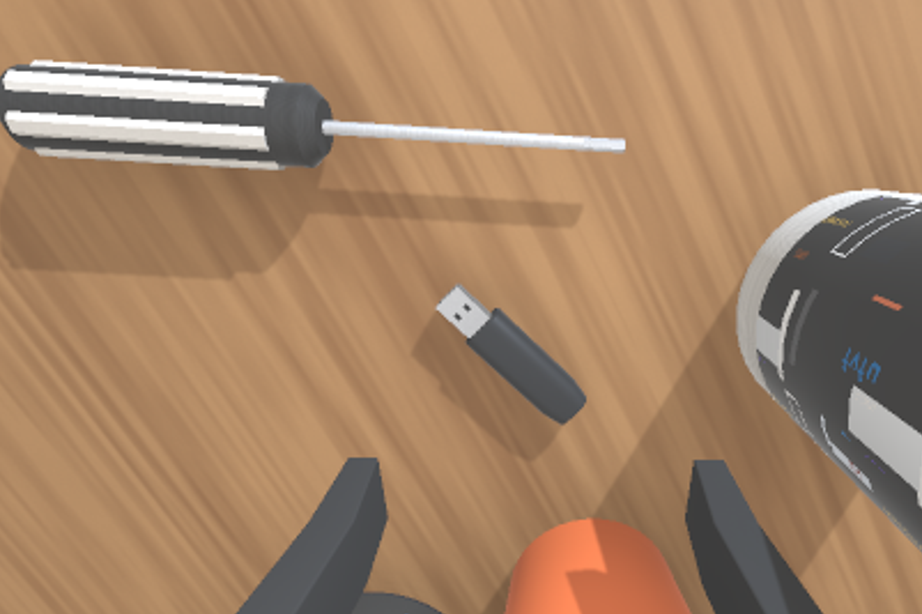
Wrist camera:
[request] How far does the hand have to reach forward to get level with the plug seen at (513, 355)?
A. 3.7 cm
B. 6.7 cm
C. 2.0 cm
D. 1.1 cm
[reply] A
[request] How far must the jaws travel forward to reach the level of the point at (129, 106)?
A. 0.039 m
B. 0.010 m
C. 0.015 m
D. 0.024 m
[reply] A
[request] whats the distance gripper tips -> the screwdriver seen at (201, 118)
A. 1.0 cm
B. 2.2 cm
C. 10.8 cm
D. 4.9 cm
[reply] C
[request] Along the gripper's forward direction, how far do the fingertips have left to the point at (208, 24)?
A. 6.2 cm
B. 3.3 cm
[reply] A
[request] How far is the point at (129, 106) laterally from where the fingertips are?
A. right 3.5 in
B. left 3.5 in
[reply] B
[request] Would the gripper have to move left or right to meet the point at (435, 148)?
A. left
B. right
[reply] A
